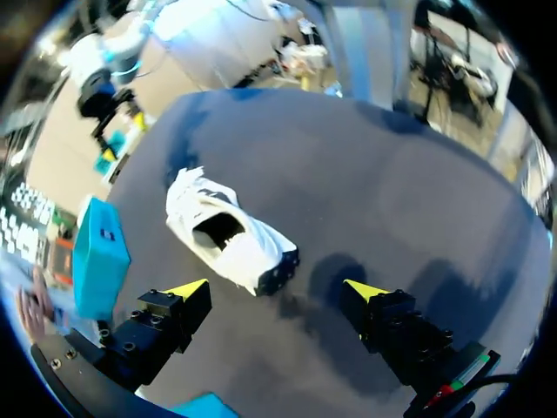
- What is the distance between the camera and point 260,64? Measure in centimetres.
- 204.2 centimetres.
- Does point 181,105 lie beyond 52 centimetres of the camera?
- Yes.
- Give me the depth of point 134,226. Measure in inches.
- 17.5 inches.
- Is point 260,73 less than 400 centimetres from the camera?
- Yes.
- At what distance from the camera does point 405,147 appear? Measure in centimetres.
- 24.7 centimetres.
